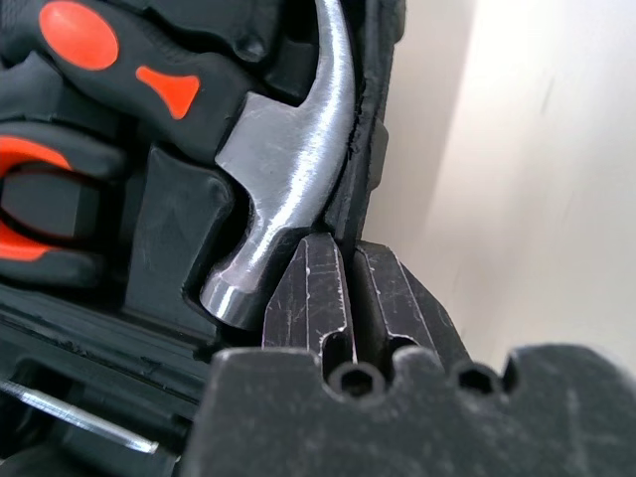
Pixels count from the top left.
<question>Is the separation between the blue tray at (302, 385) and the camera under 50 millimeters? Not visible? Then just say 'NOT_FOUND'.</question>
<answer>NOT_FOUND</answer>
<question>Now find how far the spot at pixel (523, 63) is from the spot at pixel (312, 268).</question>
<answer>101 millimeters</answer>
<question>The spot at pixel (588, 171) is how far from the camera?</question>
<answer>115 millimeters</answer>
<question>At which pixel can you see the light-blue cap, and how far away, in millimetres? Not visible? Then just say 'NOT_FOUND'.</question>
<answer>NOT_FOUND</answer>
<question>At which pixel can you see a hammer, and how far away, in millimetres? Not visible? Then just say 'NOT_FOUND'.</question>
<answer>(289, 169), 98 millimeters</answer>
